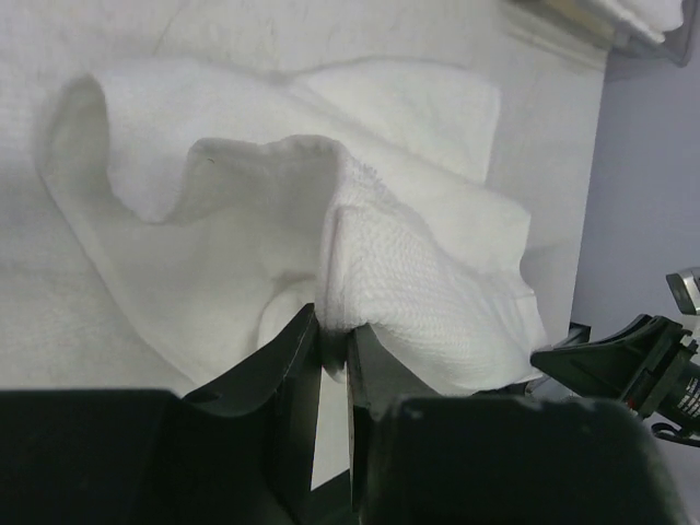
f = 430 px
How far does the camera sit from the surface at (x=566, y=81), in cm? Roughly is fine. Number only.
=> 58
Need to know if the surface at (x=214, y=281) is further from the camera than the surface at (x=557, y=158).
=> no
What's the 3D distance the surface at (x=557, y=158) to the surface at (x=364, y=485), in cm? Roughly is fine. Number only.
=> 64
How much extra depth does the surface at (x=636, y=171) have over the surface at (x=364, y=485), in cm? Roughly is fine. Number only.
=> 64
Is the surface at (x=525, y=447) set back farther from the camera than the surface at (x=568, y=163)?
=> no
